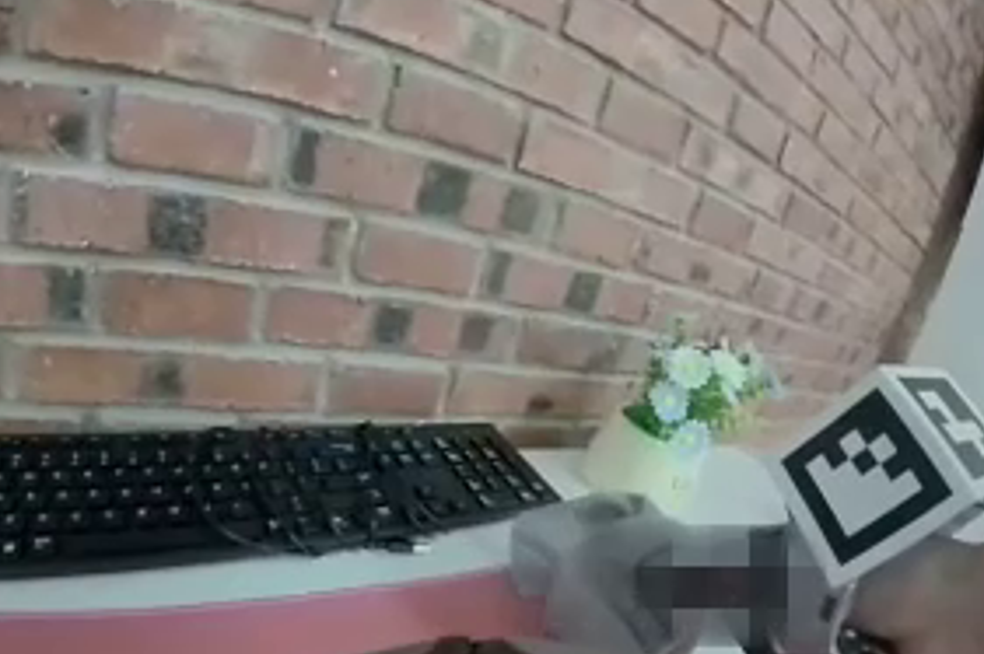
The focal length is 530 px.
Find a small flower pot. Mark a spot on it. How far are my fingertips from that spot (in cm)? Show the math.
Where the fingertips would meet: pixel (504, 628), depth ≈ 11.0 cm
Small flower pot: pixel (628, 456), depth ≈ 47.7 cm
Forward = object depth - fingertip depth = 47.7 - 11.0 = 36.7 cm
Right of the fingertips ≈ 14.2 cm
Down from the fingertips ≈ 1.2 cm
Distance = √(forward² + right² + down²) = √(36.7² + 14.2² + 1.2²) = 39.4 cm
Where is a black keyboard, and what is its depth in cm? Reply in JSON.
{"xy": [113, 501], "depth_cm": 27.7}
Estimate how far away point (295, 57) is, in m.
0.309
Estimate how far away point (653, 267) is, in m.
0.555
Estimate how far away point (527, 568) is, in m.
0.338
